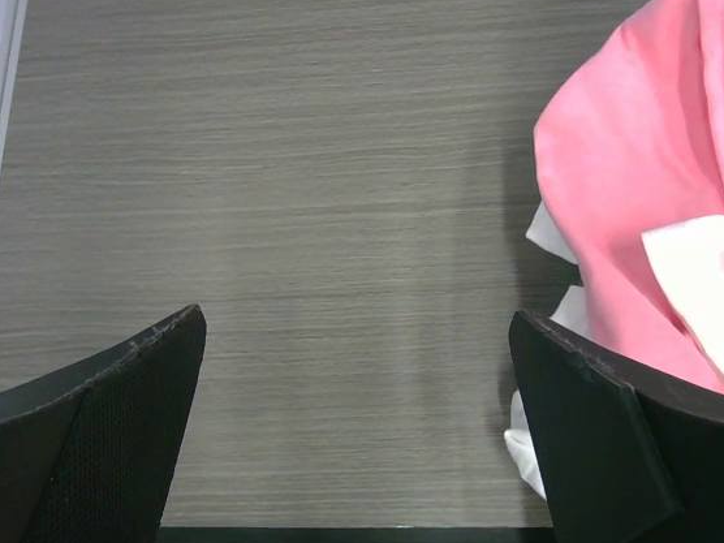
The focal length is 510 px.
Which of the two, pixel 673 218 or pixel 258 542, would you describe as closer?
pixel 673 218

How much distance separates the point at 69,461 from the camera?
83 millimetres

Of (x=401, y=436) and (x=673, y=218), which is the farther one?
(x=401, y=436)

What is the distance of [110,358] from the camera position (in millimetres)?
106

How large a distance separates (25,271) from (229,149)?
0.625 ft

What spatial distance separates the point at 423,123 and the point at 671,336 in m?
0.249

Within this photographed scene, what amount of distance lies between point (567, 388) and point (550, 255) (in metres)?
0.277

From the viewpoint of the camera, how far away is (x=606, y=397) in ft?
0.306

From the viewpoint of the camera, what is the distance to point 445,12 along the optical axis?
16.60 inches

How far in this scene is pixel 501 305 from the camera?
1.201ft

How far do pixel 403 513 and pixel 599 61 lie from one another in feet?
1.023

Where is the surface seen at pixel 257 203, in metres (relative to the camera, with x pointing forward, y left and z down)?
(0.403, 0.082, -0.053)

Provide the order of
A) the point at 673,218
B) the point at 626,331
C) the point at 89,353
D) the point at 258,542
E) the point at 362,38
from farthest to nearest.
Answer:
the point at 362,38
the point at 89,353
the point at 258,542
the point at 673,218
the point at 626,331

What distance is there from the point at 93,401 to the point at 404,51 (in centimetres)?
39.5

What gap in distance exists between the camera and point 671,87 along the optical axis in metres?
0.274

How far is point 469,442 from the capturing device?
349mm

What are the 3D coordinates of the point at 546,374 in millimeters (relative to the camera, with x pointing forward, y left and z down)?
(124, -45, 25)

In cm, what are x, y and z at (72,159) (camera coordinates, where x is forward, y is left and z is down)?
(42.9, 24.3, -9.4)

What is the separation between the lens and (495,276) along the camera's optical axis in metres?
0.371

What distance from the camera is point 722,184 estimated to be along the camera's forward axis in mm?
255

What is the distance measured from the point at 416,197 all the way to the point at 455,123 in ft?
0.226

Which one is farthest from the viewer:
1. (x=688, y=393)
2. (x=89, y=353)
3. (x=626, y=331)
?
(x=89, y=353)
